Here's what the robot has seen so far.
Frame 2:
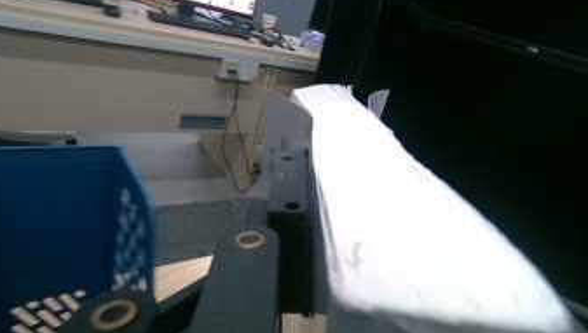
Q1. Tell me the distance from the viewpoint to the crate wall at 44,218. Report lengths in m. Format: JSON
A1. {"result_m": 0.27}

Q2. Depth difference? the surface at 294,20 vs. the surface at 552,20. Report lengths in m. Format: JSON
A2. {"result_m": 3.77}

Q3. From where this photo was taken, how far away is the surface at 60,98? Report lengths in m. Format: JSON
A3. {"result_m": 1.32}

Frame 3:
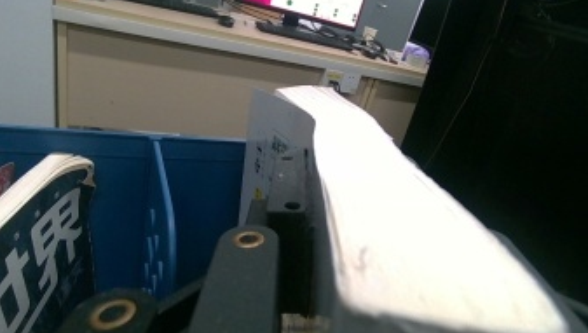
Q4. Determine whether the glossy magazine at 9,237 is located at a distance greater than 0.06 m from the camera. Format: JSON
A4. {"result": true}

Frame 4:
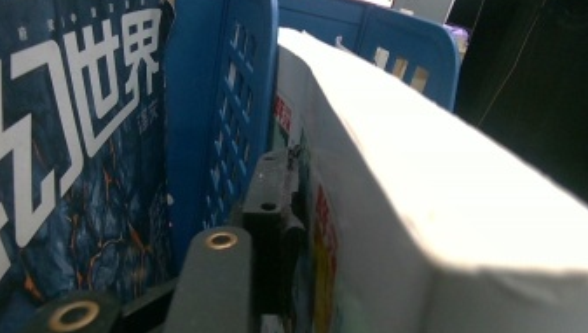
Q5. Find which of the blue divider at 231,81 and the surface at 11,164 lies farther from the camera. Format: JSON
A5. {"result": "blue divider at 231,81"}

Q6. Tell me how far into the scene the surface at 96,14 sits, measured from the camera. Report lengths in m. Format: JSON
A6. {"result_m": 0.13}

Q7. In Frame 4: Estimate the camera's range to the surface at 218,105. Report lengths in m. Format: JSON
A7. {"result_m": 0.20}

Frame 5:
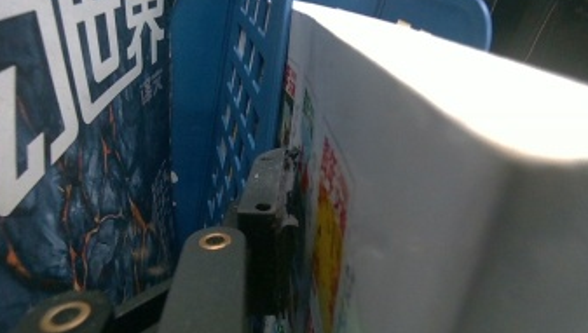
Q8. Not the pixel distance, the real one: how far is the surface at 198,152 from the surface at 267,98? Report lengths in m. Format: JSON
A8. {"result_m": 0.11}

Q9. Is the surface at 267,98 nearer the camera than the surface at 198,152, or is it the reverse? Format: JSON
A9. {"result": "surface at 267,98"}

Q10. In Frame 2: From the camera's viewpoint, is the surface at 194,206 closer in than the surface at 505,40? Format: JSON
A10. {"result": false}

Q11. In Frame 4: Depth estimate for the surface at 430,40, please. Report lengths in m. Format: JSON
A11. {"result_m": 0.17}

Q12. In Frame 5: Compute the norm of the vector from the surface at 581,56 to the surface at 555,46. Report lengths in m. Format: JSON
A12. {"result_m": 0.10}

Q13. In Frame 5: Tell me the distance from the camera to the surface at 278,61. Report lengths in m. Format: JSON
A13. {"result_m": 0.11}

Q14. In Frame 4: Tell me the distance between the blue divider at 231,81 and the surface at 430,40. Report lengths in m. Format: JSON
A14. {"result_m": 0.10}

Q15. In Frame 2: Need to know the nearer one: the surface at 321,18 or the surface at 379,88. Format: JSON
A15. {"result": "surface at 379,88"}

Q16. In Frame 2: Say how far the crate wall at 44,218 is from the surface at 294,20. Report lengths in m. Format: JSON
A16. {"result_m": 5.00}

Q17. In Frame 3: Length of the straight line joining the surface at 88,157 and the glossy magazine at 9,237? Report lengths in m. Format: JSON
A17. {"result_m": 0.06}

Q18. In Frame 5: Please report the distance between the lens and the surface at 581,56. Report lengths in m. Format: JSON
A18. {"result_m": 1.29}

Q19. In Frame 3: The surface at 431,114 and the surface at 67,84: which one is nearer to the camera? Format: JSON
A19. {"result": "surface at 67,84"}

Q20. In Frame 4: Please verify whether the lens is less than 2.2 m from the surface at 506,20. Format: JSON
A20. {"result": true}

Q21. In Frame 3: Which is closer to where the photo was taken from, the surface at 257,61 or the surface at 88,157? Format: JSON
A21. {"result": "surface at 88,157"}

